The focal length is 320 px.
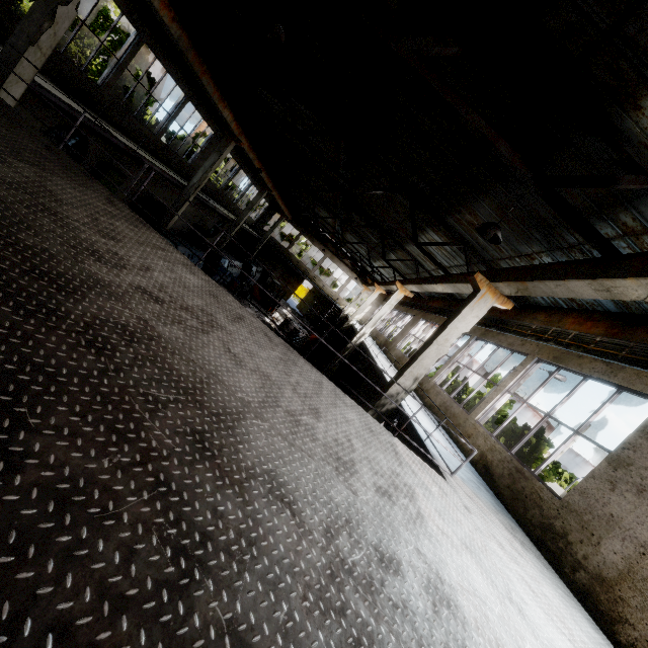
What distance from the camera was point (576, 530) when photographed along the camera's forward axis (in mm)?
5578

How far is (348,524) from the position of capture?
2127mm

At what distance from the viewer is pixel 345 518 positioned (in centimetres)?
216

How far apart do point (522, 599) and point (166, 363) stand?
163 inches

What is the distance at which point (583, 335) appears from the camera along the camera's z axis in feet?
28.0

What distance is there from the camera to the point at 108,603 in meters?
0.92

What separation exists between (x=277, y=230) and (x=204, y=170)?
83.5 ft

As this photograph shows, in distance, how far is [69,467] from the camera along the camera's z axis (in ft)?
3.77

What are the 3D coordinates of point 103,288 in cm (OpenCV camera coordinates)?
(-159, -26, 235)

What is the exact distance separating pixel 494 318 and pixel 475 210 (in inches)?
215

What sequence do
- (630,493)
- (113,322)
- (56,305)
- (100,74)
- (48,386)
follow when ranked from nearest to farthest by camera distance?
1. (48,386)
2. (56,305)
3. (113,322)
4. (630,493)
5. (100,74)

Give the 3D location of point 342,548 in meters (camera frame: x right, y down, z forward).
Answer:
(0.11, 1.31, 1.89)

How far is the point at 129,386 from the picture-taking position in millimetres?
1705

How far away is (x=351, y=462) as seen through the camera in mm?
3016

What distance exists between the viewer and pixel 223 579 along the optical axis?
1.22 meters

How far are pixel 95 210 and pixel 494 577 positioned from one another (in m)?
5.71

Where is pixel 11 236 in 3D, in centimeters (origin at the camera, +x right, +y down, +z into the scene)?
(-197, -55, 204)

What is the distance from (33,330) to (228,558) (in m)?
1.38

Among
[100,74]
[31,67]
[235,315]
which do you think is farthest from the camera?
[100,74]

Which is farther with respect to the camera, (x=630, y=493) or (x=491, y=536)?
(x=630, y=493)

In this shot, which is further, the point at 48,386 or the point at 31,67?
the point at 31,67

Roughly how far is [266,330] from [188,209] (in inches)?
937
